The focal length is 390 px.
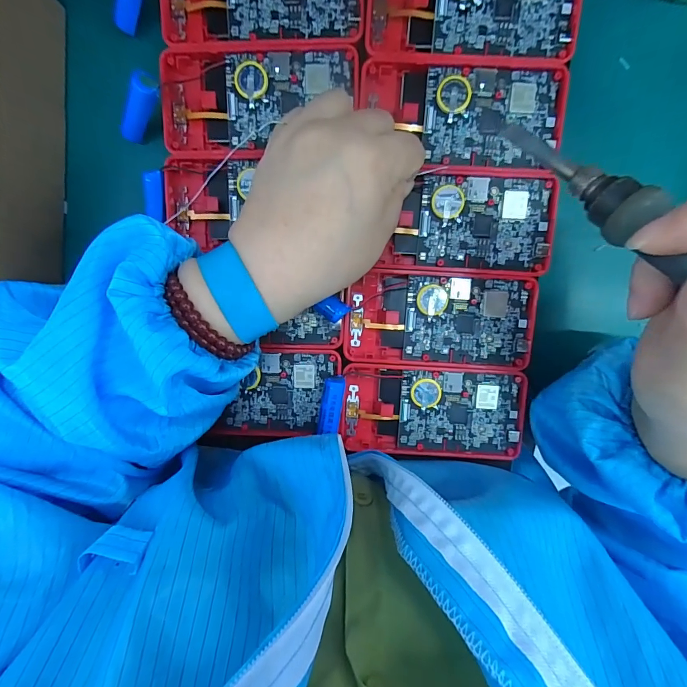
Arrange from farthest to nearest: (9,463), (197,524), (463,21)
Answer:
1. (463,21)
2. (9,463)
3. (197,524)

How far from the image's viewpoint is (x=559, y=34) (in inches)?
9.03

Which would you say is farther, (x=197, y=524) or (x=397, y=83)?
(x=397, y=83)

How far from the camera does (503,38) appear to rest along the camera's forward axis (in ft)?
0.757

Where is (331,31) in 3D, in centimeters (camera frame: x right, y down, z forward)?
(-0.7, -19.2, 23.7)

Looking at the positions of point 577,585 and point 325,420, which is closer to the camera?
point 577,585

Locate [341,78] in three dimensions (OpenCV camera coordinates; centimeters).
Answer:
(-0.1, -16.5, 24.0)

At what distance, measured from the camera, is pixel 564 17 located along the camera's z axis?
0.750ft

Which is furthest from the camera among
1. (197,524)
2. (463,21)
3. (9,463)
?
(463,21)

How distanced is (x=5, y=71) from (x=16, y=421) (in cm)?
20.2

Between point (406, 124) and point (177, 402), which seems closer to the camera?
point (177, 402)

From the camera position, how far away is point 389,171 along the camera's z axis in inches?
7.38

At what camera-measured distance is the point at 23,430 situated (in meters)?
0.189

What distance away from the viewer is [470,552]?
6.23 inches

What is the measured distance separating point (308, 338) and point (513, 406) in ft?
0.485

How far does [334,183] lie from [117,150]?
0.232 metres

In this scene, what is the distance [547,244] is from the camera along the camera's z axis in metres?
0.244

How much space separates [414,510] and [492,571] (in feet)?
0.125

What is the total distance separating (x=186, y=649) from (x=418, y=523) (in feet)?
0.334

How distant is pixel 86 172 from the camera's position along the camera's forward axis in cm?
28.9

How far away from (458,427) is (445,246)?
123mm

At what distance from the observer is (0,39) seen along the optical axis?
0.715 feet

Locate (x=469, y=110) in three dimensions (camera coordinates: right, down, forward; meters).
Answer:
(0.078, -0.143, 0.238)
